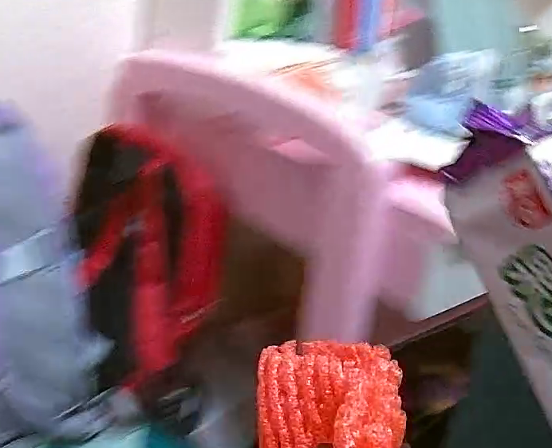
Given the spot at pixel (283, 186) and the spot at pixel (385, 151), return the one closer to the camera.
the spot at pixel (385, 151)
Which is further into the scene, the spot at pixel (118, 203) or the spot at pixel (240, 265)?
the spot at pixel (240, 265)
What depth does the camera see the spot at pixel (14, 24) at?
approx. 712 mm
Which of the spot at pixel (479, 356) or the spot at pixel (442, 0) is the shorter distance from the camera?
the spot at pixel (479, 356)
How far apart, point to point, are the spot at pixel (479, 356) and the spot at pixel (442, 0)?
approx. 816 mm
